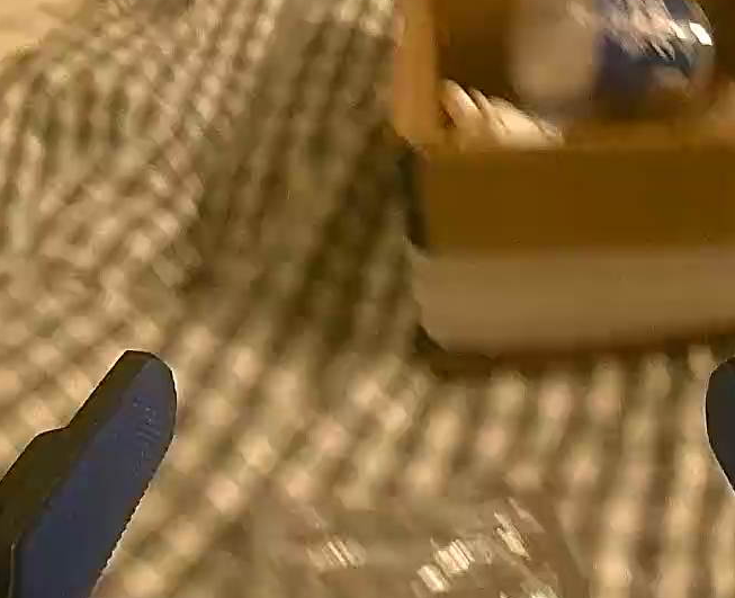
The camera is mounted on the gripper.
Question: Taking depth into account, what's the distance between the point at [708, 507] and the point at [600, 108]? No need to be exact.
Answer: 18 cm

Question: Let me know the depth of the cardboard box at pixel [679, 186]. No need to be exact.
Answer: 17 cm

Question: Distance of the cardboard box at pixel [679, 186] relative to the checked bed at pixel [265, 186]? No need to be exact.
Answer: 20 cm

Question: What's the camera-distance offset of the point at [220, 158] beyond the point at [708, 507]? No need to be exact.
Answer: 15 cm

Question: 20 cm: is the checked bed at pixel [265, 186] farther than that from the camera? Write 1 for yes and 0 for no.
Answer: 1

Question: How do the point at [628, 363] and the point at [600, 108] compare, which is closer to the camera?
Answer: the point at [628, 363]

Question: Which is the closer of the two, the point at [330, 291] or the point at [71, 400]?
Answer: the point at [71, 400]

Question: Estimate how far from the lens the point at [311, 394] is. No need to be exact.
Answer: 25 cm

